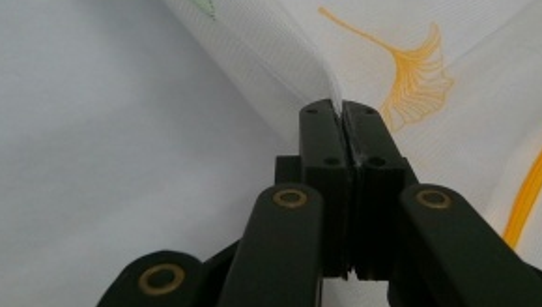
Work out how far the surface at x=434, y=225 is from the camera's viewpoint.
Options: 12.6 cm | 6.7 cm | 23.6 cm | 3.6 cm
6.7 cm
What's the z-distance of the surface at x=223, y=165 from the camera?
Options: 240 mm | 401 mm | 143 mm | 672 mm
143 mm
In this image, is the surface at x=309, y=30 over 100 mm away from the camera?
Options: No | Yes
Yes
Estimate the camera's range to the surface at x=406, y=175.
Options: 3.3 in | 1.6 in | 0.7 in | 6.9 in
3.3 in
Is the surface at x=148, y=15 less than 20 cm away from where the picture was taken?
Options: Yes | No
Yes
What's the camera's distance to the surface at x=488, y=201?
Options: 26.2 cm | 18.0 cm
18.0 cm
